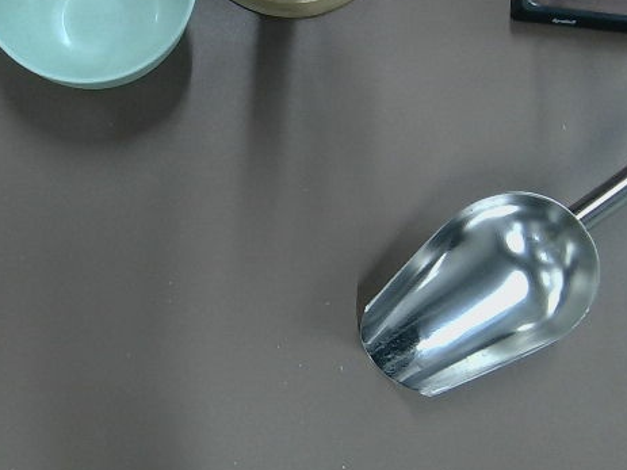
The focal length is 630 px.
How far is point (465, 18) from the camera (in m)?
0.44
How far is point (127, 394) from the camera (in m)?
0.41
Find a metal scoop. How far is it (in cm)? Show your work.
Location: (504, 279)
Edges: (487, 198), (554, 340)
Size in pixels = √((554 - 487)² + (340 - 198)²) = 157 px
Real size ≈ 9.6 cm
Depth = focal length · real size / size in pixels = 630 · 9.6 / 157 = 38.5 cm
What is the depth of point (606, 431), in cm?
41.1
